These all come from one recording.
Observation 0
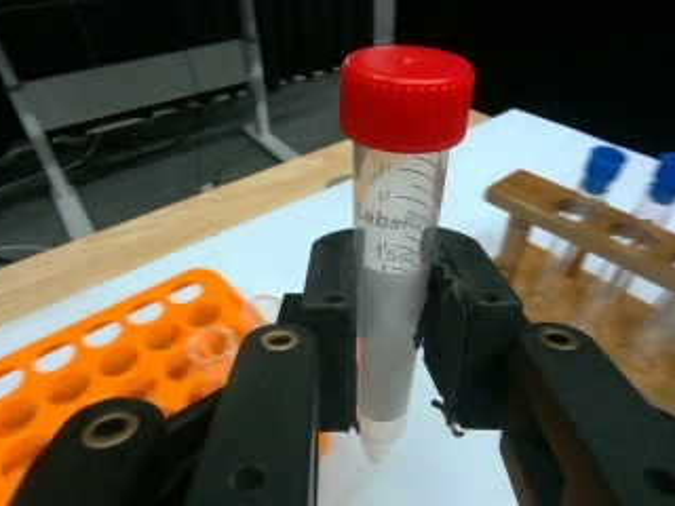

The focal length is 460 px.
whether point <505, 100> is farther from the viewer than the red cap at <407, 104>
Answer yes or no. yes
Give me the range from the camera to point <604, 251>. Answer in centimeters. 22.0
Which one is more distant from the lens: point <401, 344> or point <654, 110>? point <654, 110>
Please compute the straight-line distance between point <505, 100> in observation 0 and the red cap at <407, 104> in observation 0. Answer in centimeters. 132.9
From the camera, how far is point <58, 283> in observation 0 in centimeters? 35.9
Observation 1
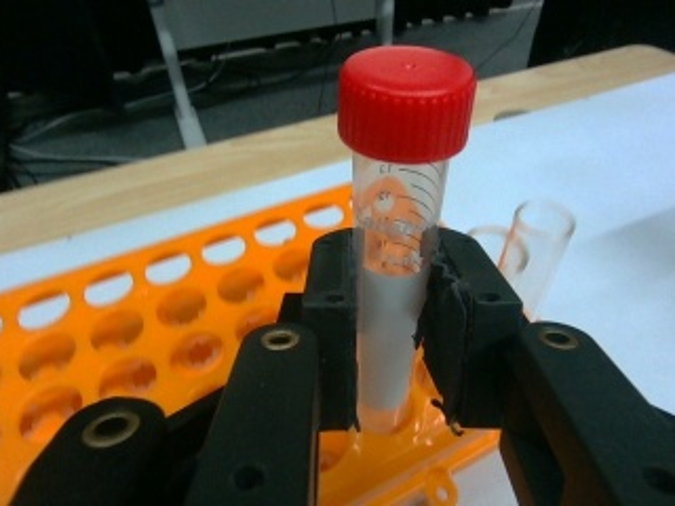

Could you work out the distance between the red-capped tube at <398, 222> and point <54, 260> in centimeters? 24.3
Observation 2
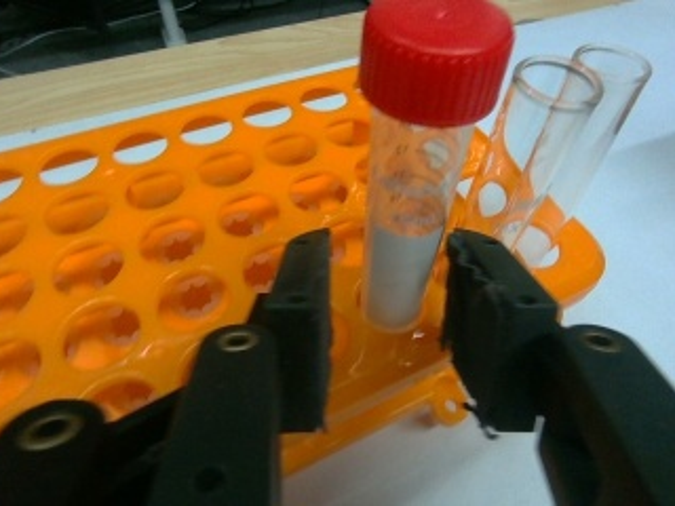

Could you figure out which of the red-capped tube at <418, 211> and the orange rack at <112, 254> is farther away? orange rack
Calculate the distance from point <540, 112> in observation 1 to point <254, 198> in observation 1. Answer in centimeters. 23.9
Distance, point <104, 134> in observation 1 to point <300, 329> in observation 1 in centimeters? 175.7
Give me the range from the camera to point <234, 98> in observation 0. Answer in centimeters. 224.3
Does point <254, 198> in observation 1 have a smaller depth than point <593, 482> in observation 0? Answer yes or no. no
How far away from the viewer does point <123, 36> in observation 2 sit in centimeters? 154.8
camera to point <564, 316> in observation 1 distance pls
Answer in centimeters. 21.7
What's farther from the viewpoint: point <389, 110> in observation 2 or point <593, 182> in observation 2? point <593, 182> in observation 2
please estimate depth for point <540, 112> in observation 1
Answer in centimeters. 36.0
